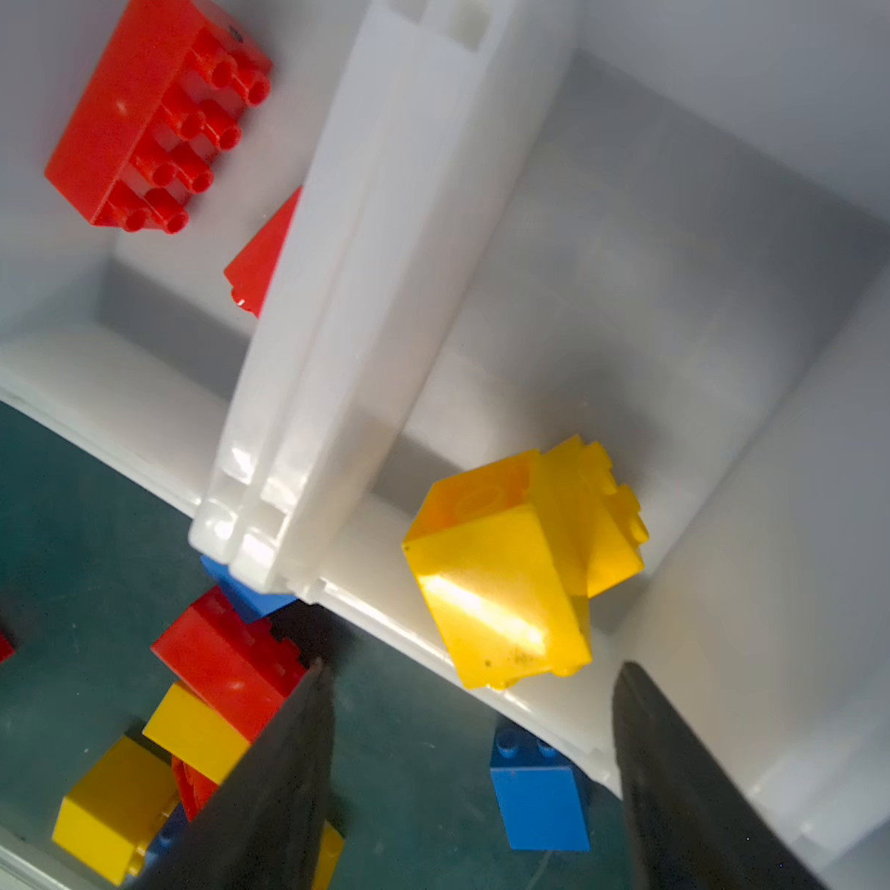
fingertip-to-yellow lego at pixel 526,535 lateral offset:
right 1.6 centimeters
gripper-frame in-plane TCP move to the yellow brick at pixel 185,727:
left 10.6 centimeters, down 10.3 centimeters
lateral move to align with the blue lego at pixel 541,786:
right 3.2 centimeters
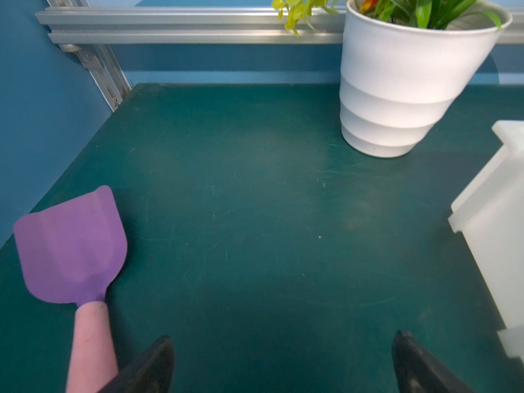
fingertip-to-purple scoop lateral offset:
left 16.6 centimeters
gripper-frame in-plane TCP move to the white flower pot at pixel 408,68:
right 10.4 centimeters, up 10.6 centimeters
